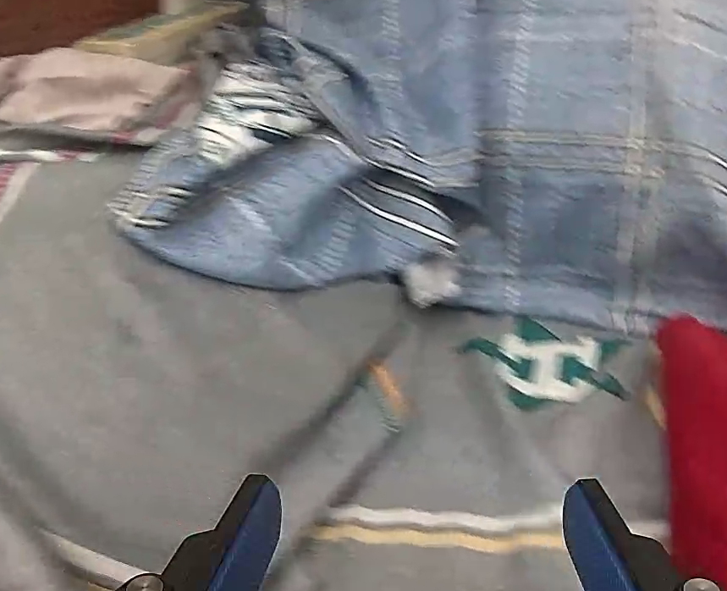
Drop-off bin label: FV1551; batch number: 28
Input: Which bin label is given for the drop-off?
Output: FV1551
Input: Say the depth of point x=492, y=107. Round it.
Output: It's roughly 30 centimeters from the lens.
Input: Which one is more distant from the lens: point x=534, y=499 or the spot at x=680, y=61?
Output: The spot at x=680, y=61 is the farther one.
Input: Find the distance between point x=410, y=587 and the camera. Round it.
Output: Depth: 18 centimeters.
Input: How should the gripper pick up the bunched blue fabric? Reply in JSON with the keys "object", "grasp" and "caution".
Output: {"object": "bunched blue fabric", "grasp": "pinch a raised fold between the two fingers and lift slowly", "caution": "avoid catching the grey cloth underneath"}
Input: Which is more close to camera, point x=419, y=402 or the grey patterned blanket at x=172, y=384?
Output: The grey patterned blanket at x=172, y=384 is in front.
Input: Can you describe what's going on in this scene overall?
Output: A gripper with two dark, blue-sided fingers is held over a grey cloth with pale stripes. Bunched and spread-out blue plaid fabric covers much of the upper area, and there is something red at the right edge. The picture is somewhat blurry.
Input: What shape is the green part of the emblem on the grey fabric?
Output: It is roughly star-shaped, with several pointed tips.
